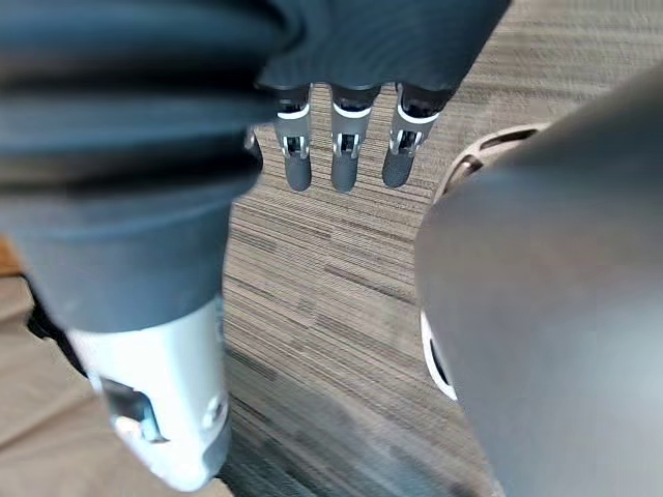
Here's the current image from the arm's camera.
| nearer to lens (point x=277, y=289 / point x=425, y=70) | point x=425, y=70 |
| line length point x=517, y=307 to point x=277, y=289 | 64.2 centimeters |
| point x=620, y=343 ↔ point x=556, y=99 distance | 48.6 centimeters |
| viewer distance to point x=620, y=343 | 8.7 centimeters |
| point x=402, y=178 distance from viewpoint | 19.3 centimeters |
